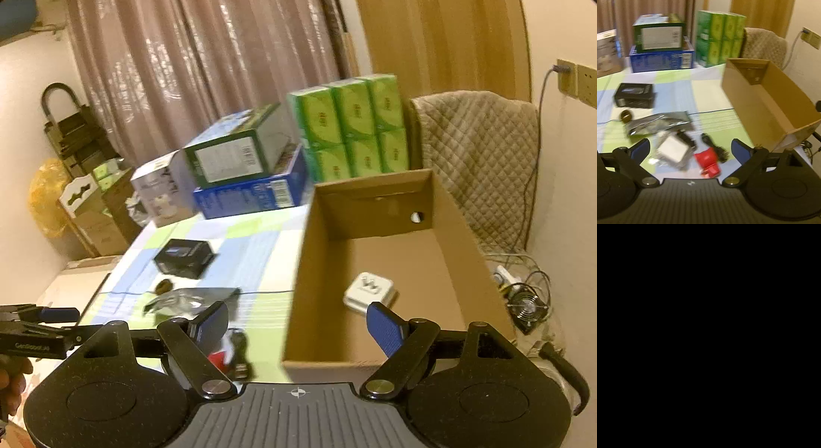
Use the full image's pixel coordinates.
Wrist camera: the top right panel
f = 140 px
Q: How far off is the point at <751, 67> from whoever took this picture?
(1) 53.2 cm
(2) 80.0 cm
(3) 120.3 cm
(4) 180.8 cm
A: (1) 53.2 cm
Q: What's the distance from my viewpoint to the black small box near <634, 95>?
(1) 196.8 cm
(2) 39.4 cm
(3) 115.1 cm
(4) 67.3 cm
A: (2) 39.4 cm
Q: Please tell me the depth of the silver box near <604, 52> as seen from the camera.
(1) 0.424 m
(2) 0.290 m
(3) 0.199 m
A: (1) 0.424 m
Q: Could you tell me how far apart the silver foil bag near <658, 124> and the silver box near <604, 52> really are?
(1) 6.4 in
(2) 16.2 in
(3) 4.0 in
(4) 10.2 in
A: (2) 16.2 in
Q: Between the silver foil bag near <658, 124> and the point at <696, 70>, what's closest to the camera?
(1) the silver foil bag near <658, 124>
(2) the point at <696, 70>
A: (1) the silver foil bag near <658, 124>
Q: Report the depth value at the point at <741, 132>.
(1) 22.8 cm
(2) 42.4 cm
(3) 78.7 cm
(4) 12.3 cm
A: (2) 42.4 cm
